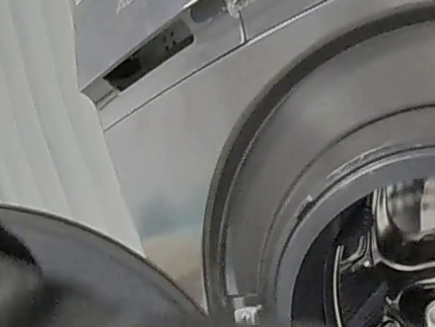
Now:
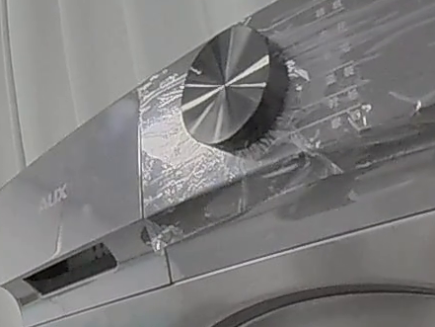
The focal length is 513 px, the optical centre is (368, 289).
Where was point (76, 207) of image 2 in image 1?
[152, 0]
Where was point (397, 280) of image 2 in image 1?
out of view
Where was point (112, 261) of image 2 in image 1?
[188, 38]
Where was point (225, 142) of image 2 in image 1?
out of view
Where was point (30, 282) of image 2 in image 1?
[108, 80]
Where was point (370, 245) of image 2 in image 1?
out of view
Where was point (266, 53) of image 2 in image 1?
out of view
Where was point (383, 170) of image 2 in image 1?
out of view
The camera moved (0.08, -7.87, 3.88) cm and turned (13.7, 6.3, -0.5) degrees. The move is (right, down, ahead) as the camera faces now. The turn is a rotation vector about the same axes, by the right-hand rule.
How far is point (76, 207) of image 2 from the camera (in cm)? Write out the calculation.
Match in image 1: (152, 0)
Lens distortion: too large to triangulate
Depth by eye ~ 30.6 cm
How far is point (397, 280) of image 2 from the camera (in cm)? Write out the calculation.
Match in image 1: out of view, so can't triangulate
Depth by eye ~ 22.0 cm
